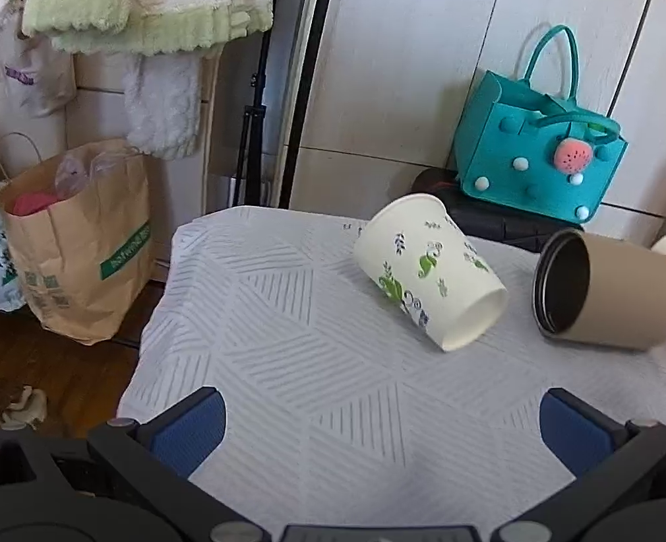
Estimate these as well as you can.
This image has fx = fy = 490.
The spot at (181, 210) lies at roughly 1185 mm from the camera.
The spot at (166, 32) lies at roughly 531 mm from the camera.
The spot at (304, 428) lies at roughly 227 mm from the camera.
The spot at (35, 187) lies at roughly 862 mm from the camera.
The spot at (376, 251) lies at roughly 296 mm from the camera.
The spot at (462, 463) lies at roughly 225 mm from the camera.
